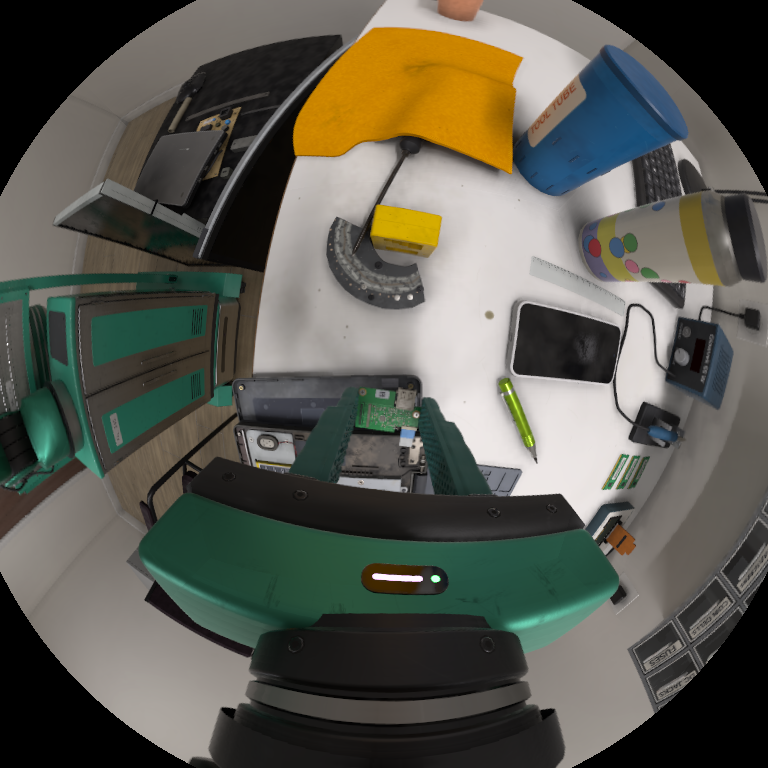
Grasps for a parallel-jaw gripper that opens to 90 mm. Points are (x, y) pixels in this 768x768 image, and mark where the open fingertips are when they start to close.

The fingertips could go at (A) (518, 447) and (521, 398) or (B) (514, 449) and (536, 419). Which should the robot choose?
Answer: B

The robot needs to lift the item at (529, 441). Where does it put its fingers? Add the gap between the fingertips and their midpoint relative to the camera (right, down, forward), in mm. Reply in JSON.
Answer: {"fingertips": [[505, 433], [533, 414]], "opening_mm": 38, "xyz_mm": [147, 44, 250]}

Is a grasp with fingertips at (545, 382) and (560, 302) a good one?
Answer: Yes

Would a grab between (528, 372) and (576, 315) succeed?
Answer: No

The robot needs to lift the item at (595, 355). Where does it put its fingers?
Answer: [[562, 386], [575, 305]]

